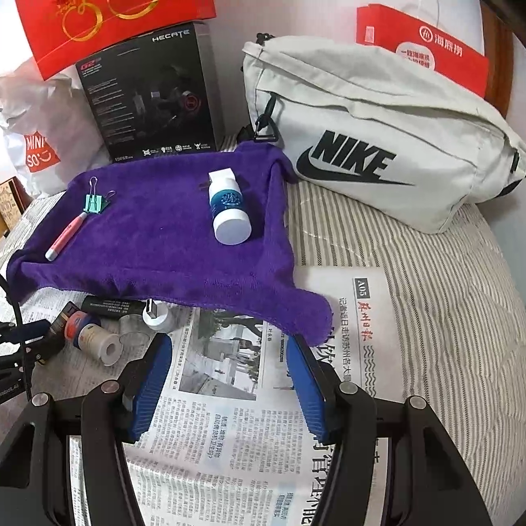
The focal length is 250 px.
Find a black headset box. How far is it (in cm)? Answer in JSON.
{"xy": [151, 88], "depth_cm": 29.1}
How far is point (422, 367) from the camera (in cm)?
15.4
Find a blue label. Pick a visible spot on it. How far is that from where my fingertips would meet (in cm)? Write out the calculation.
Where the fingertips would meet: at (231, 343), depth ≈ 12.9 cm
Blue label: at (227, 200), depth ≈ 24.0 cm
Ahead = object depth − fingertip depth = 24.0 − 12.9 = 11.1 cm
Right of the fingertips ≈ -0.2 cm
Down from the fingertips ≈ -11.1 cm
Straight-line distance = √(ahead² + right² + down²) = √(11.1² + (-0.2)² + (-11.1)²) = 15.7 cm
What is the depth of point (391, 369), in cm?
15.9
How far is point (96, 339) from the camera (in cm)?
18.0
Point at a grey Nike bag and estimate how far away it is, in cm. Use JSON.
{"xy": [373, 126], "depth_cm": 19.3}
